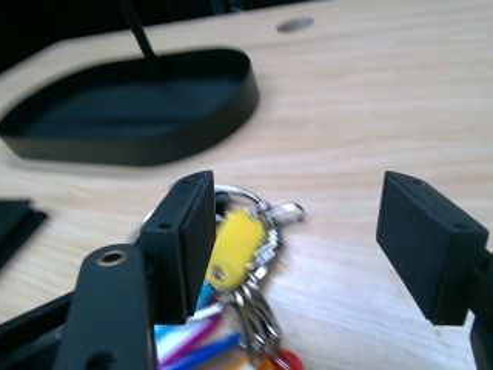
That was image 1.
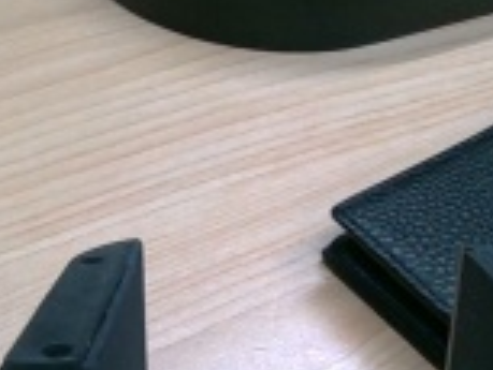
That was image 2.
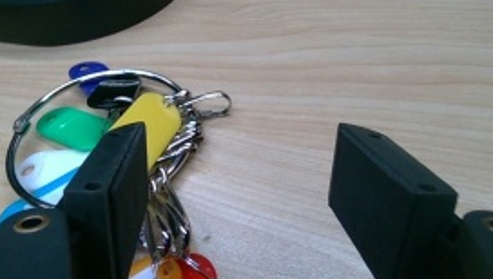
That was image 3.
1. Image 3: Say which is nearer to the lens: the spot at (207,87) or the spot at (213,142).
The spot at (213,142).
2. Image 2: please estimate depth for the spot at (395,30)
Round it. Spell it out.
Eleven inches.
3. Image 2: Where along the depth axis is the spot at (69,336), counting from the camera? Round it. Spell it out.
Three inches.
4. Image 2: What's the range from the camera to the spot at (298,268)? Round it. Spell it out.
Seven inches.
